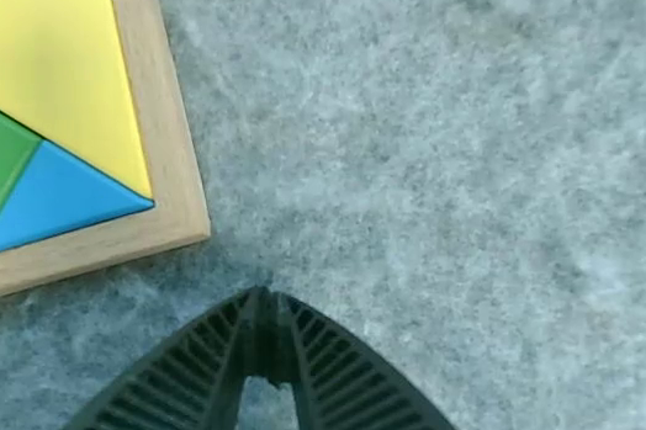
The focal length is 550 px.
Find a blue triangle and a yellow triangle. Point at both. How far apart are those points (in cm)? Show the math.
Blue triangle: pixel (59, 197), depth ≈ 13.6 cm
Yellow triangle: pixel (40, 56), depth ≈ 14.1 cm
Difference across the image ≈ 3.7 cm
Depth difference = 14.1 − 13.6 = 0.5 cm
Distance = √(difference across the image² + depth difference²) = √(3.7² + 0.5²) = 3.7 cm
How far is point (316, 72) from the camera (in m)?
0.141
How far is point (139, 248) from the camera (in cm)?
13.2
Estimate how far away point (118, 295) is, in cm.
14.0
